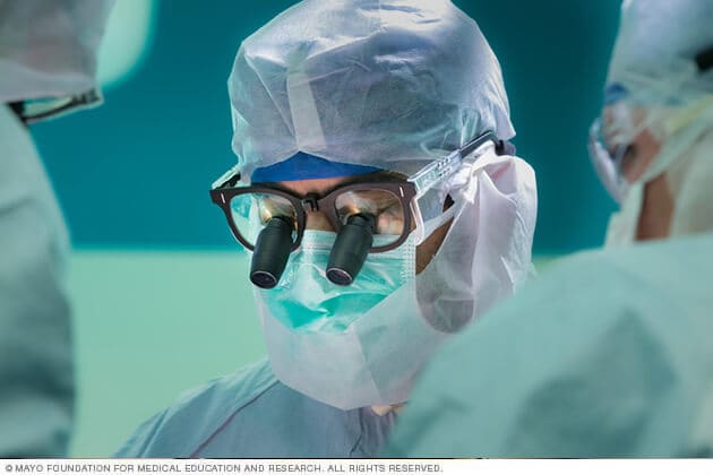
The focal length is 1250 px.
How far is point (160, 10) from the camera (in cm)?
93.6
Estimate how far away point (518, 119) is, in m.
0.98
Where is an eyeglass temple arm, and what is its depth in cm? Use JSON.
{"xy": [448, 163], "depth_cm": 90.8}
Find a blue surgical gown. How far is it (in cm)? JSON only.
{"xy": [257, 424], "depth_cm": 97.0}
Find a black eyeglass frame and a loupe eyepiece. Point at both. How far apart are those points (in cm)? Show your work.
Black eyeglass frame: pixel (326, 203), depth: about 90.9 cm
Loupe eyepiece: pixel (272, 252), depth: about 88.7 cm
Gap across the image: about 5.2 cm
Depth gap = 90.9 - 88.7 = 2.2 cm
Straight-line distance = sqrt(gap across the image^2 + depth gap^2) = sqrt(5.2^2 + 2.2^2) = 5.6 cm
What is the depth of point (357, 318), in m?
0.91
